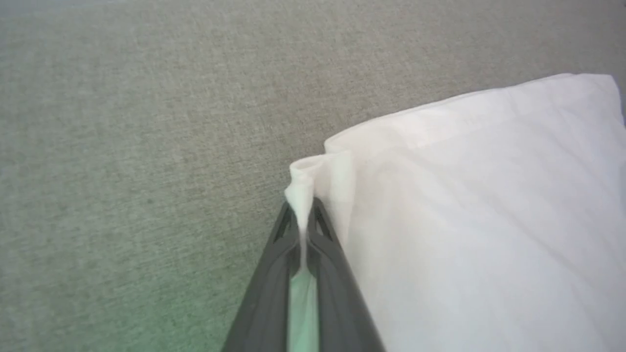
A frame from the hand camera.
depth to the spot at pixel (330, 96) (meters)	0.142
depth to the spot at pixel (287, 121) (meters)	0.130
depth to the spot at pixel (234, 101) (meters)	0.128
depth to the spot at pixel (427, 47) (meters)	0.172
depth to the spot at pixel (501, 23) (meters)	0.201
depth to the spot at pixel (234, 207) (meters)	0.104
